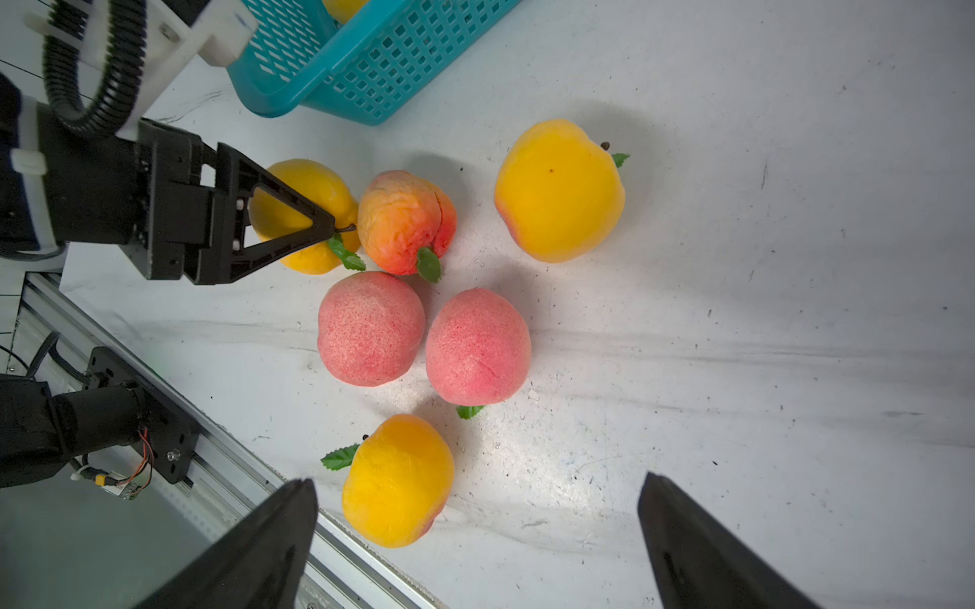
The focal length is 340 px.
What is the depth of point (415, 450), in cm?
23.2
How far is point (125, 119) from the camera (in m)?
0.13
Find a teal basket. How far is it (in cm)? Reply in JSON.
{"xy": [350, 52], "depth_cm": 19.2}
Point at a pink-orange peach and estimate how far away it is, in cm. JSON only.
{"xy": [479, 343], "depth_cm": 20.3}
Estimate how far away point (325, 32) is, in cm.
31.9
